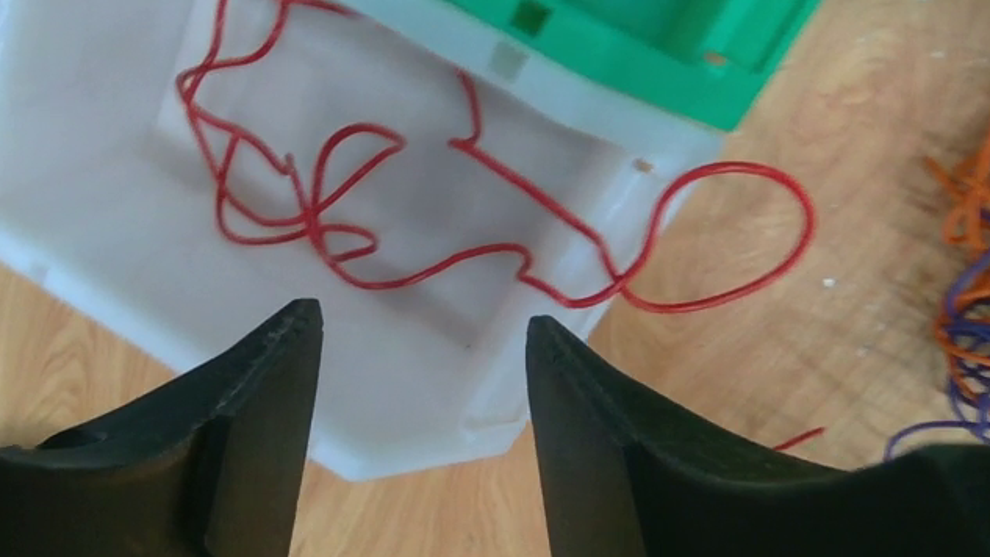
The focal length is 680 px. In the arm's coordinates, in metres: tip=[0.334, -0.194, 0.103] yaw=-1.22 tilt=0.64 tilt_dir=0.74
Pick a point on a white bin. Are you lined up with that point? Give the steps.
White bin: at (78, 199)
Spot straight below the gripper: (497, 224)
Offset right in the image ≈ -0.122 m
Offset up in the image ≈ 0.012 m
Image right, in the arm's axes = (cos(yaw), sin(yaw)) = (cos(-1.22), sin(-1.22)) = (0.344, -0.939)
Image up, in the arm's axes = (-sin(yaw), cos(yaw)) = (0.939, 0.344)
Move = offset right × image right + offset up × image up = -0.122 × (0.344, -0.939) + 0.012 × (0.939, 0.344) = (-0.031, 0.119) m
Goal = tip + move = (0.334, -0.194) + (-0.031, 0.119) = (0.303, -0.075) m
Distance to move = √((-0.031)² + 0.119²) = 0.123 m
Lined up (within 0.02 m)? 0.123 ≥ 0.02, so no
